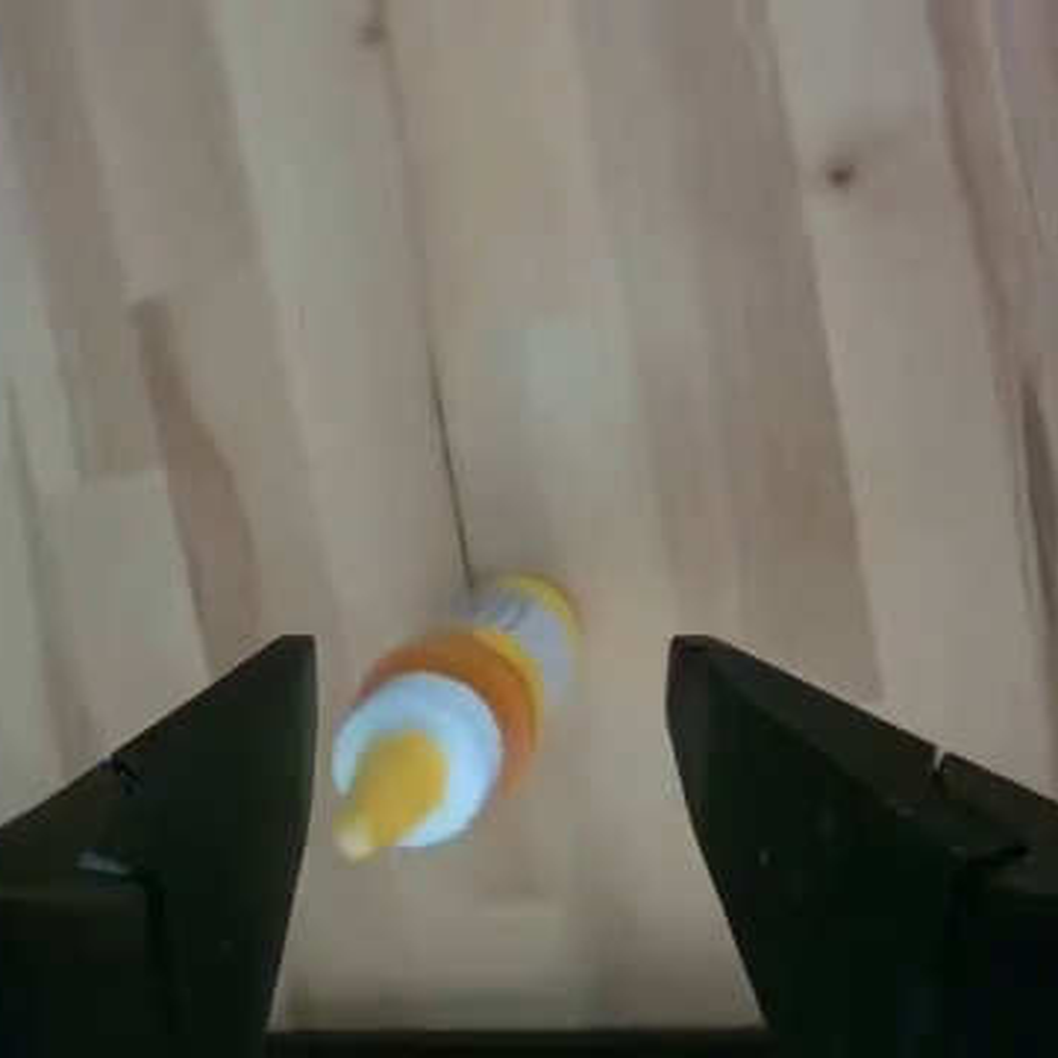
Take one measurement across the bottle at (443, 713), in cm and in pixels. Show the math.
Physical size ≈ 3.2 cm
Edges: (391, 653), (510, 788)
Size in the image = sqrt((510 - 391)^2 + (788 - 653)^2) = 180 px
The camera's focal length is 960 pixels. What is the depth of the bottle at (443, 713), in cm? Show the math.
Depth = focal length * physical size / size in the image = 960 * 3.2 / 180 = 17.1 cm
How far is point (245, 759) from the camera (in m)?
0.077
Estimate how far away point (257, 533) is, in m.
0.268
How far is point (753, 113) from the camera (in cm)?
21.8
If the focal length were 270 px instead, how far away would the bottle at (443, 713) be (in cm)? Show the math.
Depth = focal length * physical size / size in the image = 270 * 3.2 / 180 = 4.8 cm
